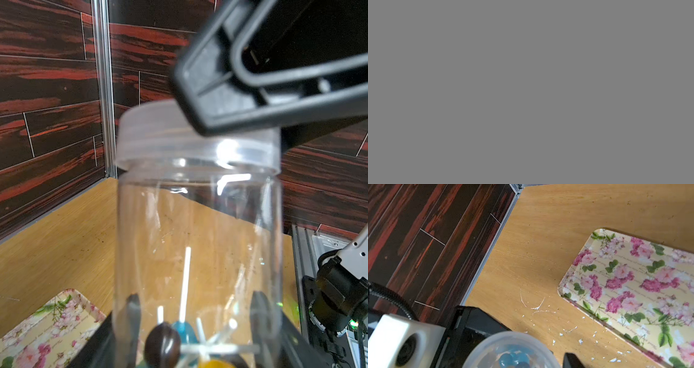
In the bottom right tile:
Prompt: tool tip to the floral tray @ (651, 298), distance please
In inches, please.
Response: 17

